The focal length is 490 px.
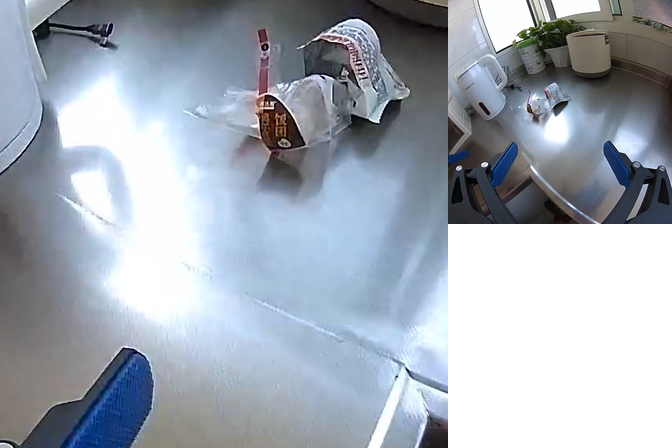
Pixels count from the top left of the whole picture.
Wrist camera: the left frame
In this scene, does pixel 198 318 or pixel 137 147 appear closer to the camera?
pixel 198 318

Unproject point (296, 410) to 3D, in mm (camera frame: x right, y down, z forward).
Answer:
(31, 87, 215)

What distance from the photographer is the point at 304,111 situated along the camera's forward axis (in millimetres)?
297

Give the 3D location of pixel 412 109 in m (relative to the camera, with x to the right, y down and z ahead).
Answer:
(0.147, -0.092, 0.360)

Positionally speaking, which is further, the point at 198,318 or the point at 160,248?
the point at 160,248

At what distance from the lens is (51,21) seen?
0.483 metres

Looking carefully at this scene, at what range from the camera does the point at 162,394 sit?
224 mm

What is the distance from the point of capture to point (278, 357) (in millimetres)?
234

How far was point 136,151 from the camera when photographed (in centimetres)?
33.7

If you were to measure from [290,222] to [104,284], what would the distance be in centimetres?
11.4

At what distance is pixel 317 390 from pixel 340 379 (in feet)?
0.042

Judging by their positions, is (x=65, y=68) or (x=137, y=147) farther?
(x=65, y=68)

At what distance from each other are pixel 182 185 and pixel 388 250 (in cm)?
13.5

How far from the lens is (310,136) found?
302 mm

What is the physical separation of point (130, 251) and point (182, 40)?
0.243 metres

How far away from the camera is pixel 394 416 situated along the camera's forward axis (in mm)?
207

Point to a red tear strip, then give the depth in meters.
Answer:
(262, 73), 0.311 meters

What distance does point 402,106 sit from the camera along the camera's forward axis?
36.3 centimetres

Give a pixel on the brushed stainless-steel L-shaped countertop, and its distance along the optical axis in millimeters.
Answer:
(271, 257), 273 millimeters
